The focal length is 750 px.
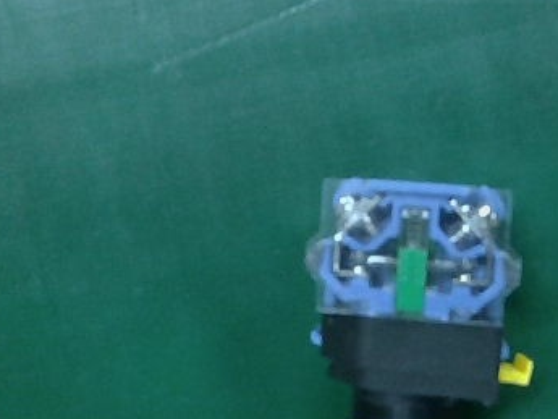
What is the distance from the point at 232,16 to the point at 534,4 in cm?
5.8

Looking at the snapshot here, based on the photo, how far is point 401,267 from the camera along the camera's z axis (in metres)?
0.14

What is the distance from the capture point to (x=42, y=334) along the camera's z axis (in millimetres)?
161

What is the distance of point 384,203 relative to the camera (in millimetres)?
142

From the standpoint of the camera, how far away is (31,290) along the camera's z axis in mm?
161

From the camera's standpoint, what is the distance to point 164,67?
0.15m

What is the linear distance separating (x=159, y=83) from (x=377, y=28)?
44 mm

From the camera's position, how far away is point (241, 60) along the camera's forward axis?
15.1 cm

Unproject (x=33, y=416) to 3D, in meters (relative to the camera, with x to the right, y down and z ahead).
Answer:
(-0.051, 0.043, 0.163)

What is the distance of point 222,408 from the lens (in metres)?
0.16

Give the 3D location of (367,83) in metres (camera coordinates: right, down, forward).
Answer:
(0.017, -0.025, 0.147)

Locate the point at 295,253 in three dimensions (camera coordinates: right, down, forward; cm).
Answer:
(0.3, 0.9, 15.2)

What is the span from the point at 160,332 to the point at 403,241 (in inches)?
2.13

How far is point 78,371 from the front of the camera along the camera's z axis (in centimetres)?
16.1

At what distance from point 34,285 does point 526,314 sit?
10.0 cm

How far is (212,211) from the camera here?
0.15 meters

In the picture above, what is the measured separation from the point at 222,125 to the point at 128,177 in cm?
2.2

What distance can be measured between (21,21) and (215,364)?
3.07 inches
